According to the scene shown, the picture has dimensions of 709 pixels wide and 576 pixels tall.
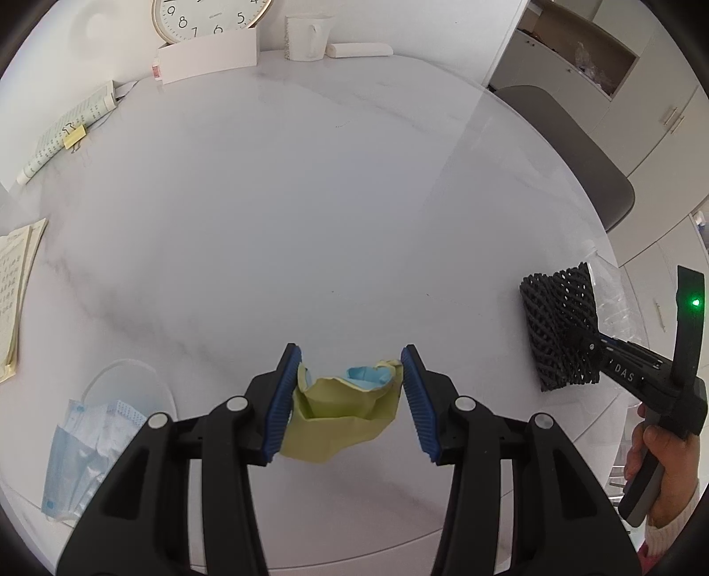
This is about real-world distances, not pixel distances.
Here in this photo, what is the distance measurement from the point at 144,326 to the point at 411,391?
0.196 meters

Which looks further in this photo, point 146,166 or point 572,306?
point 146,166

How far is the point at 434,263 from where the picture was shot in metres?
0.228

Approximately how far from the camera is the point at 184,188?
222 millimetres

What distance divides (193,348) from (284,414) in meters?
0.125

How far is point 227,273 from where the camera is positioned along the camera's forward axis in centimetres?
19.6

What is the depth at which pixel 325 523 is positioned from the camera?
136 mm

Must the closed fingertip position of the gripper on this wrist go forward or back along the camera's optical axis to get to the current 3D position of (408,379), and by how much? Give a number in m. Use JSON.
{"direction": "back", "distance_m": 0.027}

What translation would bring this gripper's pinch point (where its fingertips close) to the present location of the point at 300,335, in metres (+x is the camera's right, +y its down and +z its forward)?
(-0.035, -0.003, 0.057)

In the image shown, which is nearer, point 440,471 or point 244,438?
point 244,438

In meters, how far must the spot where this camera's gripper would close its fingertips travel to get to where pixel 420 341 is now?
0.087

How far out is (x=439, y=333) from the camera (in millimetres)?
203

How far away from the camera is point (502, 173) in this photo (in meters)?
0.309

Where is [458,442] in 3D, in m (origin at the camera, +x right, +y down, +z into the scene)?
(0.030, 0.042, 0.063)

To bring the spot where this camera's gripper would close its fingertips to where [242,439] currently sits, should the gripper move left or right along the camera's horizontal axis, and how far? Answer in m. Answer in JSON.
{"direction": "left", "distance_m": 0.029}

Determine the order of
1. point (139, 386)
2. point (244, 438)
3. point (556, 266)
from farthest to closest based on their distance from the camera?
point (556, 266)
point (139, 386)
point (244, 438)

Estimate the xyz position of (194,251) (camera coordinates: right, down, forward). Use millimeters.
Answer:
(-128, -31, 199)

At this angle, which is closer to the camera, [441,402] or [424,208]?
[441,402]

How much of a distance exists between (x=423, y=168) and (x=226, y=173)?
210mm

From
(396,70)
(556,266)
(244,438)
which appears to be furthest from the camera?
(396,70)

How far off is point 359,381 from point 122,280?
21.9cm

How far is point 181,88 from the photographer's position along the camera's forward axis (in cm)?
30.5

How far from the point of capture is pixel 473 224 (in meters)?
0.256

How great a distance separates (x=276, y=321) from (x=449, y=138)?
12.85 inches

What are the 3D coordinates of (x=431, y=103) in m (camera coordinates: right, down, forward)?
(0.133, -0.304, 0.359)

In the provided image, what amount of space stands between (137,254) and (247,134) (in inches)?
7.08

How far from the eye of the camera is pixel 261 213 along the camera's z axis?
221 mm
